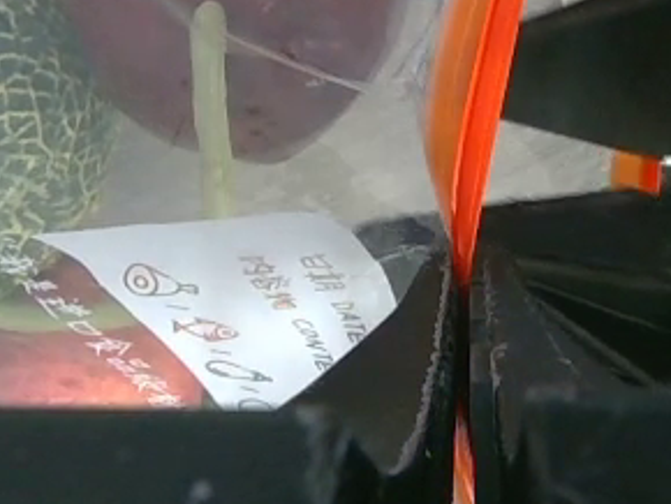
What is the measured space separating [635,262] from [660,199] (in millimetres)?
11

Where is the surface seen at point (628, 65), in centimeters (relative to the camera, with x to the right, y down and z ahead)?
(6.0, -3.8, 17.9)

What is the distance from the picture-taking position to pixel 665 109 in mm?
185

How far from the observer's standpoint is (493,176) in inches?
15.53

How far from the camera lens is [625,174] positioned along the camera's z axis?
8.08 inches

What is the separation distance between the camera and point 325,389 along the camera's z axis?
3.55 inches

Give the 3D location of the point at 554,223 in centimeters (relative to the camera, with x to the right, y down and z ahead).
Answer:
(3.7, -0.5, 15.0)

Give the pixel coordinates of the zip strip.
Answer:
(491, 21)

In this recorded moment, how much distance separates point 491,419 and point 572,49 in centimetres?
12.0

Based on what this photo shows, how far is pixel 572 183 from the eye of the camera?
41.2 centimetres

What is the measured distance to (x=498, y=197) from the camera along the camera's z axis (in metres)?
0.40

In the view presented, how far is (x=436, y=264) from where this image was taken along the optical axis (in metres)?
0.13

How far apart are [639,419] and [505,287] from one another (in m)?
0.09

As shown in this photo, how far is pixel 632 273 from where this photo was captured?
0.14 meters
